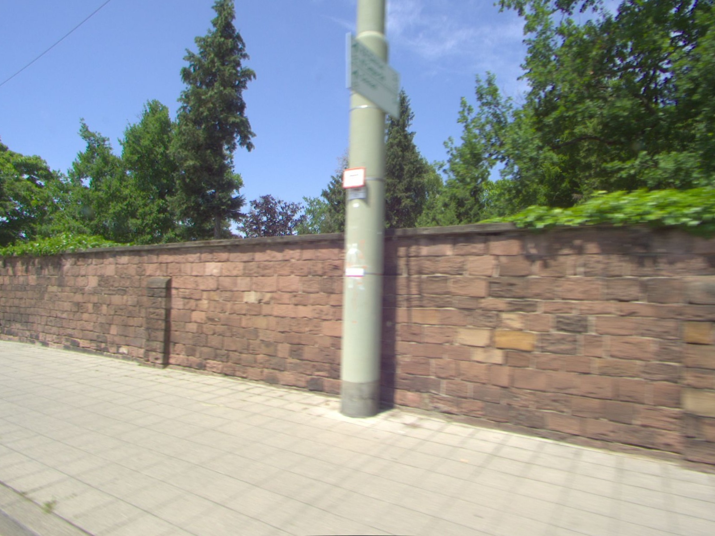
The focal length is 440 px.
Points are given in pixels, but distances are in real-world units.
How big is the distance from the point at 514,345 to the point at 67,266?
8976 mm

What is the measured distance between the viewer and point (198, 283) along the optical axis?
684 cm

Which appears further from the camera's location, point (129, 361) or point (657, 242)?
point (129, 361)

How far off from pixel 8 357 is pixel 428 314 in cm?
768

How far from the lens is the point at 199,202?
1546 centimetres

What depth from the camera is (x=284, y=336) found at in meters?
5.79

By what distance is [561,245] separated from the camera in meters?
4.05

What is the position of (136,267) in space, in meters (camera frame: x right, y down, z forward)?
(-3.90, 0.00, 7.76)

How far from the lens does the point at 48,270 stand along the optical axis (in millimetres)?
9603

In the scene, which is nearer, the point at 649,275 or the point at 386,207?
the point at 649,275

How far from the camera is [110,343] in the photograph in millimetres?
8095

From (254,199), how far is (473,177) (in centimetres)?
5186

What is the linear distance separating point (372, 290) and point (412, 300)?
0.52 meters

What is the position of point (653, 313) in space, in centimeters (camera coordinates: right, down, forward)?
(246, 37, 364)

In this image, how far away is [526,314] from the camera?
13.8 feet

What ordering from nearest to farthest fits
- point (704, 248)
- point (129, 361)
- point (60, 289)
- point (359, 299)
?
point (704, 248)
point (359, 299)
point (129, 361)
point (60, 289)

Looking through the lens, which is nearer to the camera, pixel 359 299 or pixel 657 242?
pixel 657 242

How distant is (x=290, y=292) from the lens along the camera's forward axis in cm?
579

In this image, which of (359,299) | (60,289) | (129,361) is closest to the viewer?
(359,299)

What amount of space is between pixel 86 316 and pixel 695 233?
959 centimetres

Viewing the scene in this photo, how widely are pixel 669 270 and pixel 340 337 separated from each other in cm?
337

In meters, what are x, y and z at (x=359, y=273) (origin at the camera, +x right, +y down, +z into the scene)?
(0.02, 0.06, 4.63)

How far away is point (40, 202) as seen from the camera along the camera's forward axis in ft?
124
